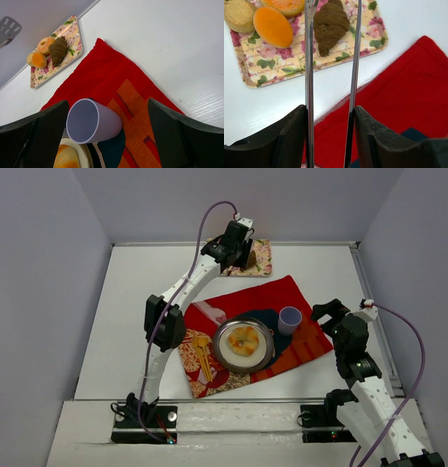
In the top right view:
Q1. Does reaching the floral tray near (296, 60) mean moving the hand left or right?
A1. left

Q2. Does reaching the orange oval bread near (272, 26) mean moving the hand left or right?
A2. left

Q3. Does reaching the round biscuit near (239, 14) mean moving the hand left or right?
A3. left

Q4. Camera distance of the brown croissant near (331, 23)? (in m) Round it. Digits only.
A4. 0.32

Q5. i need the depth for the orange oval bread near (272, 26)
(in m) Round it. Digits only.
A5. 0.32

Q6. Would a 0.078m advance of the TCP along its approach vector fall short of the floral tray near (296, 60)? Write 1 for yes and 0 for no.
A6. 1

